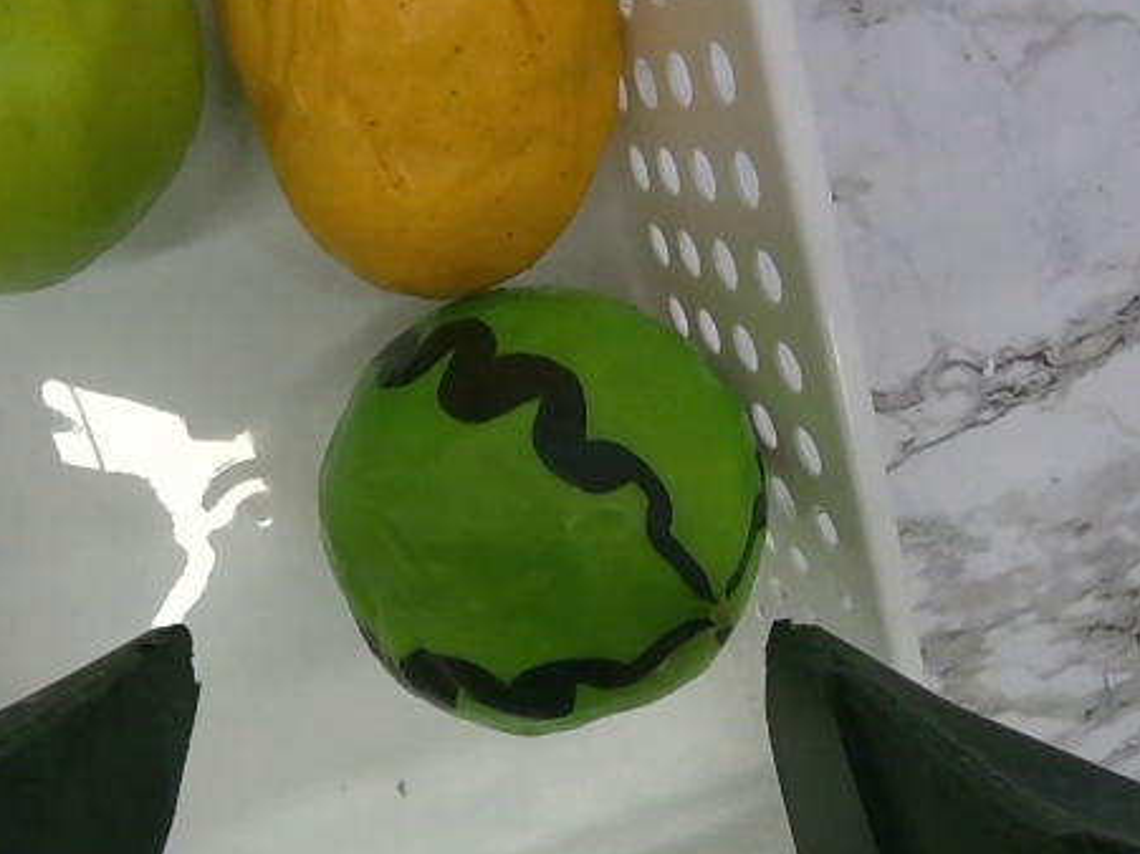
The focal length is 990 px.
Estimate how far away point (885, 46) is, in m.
0.208
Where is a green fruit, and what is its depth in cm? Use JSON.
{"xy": [542, 483], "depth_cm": 14.7}
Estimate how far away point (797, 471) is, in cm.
17.0
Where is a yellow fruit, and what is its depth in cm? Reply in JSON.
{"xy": [428, 54], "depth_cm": 14.0}
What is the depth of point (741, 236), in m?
0.152
